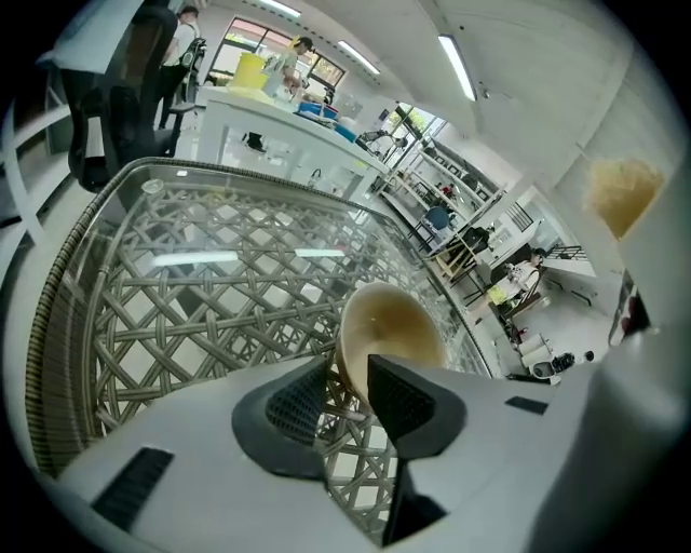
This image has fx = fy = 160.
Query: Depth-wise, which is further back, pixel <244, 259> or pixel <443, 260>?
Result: Pixel <443, 260>.
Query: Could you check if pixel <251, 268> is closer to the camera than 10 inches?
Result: Yep.
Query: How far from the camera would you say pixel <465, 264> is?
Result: 87 inches.
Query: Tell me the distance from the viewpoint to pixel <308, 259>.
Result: 8 inches.
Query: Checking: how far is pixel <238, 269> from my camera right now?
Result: 6 inches.
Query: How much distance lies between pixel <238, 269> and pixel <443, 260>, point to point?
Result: 104 inches.
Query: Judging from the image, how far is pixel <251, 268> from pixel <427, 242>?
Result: 126 inches.
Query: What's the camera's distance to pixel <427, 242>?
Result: 112 inches.
